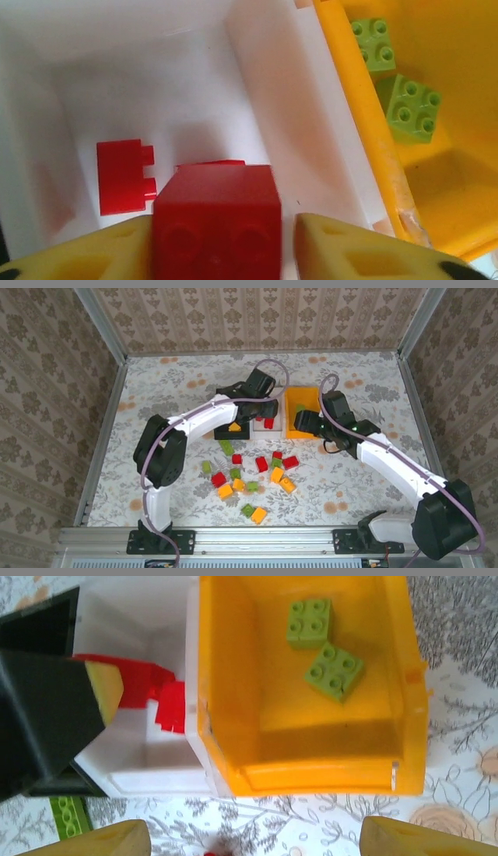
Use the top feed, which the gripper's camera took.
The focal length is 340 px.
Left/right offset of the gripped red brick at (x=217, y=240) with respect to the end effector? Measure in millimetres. left by 3 mm
